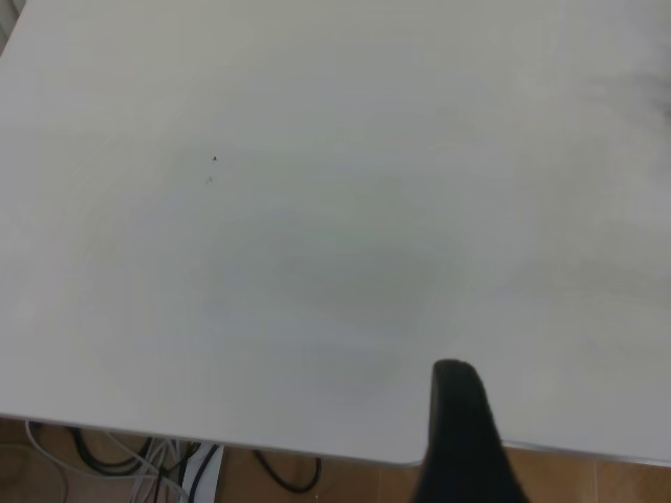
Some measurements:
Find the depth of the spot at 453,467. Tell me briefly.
9.0 cm from the camera.
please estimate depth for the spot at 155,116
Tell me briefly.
I'd say 57.7 cm.
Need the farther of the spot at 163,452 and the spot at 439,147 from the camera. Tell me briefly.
I'd go with the spot at 163,452.
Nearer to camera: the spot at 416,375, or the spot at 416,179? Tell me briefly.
That would be the spot at 416,375.
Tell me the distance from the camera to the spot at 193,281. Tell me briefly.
About 51.2 cm from the camera.
